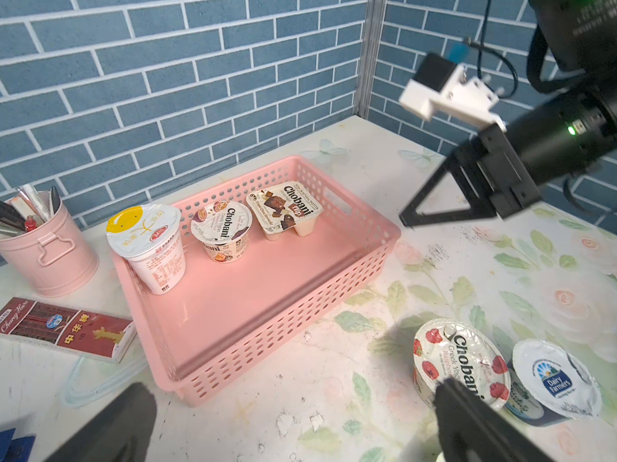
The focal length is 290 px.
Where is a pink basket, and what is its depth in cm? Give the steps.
Location: (236, 307)
Edges: (140, 338), (345, 189)
Size in pixels = √((345 - 140)² + (338 - 189)²) = 253 px
Real size ≈ 32.9 cm
Distance = focal length × real size / size in pixels = 290 × 32.9 / 253 = 37.7 cm
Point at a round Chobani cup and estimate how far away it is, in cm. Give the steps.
Location: (453, 351)
Edges: (414, 361), (506, 365)
Size in pixels = √((506 - 414)² + (365 - 361)²) = 92 px
Real size ≈ 9.7 cm
Distance = focal length × real size / size in pixels = 290 × 9.7 / 92 = 30.6 cm
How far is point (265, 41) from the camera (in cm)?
60.6
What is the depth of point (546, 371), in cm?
30.0
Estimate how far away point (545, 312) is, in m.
0.417
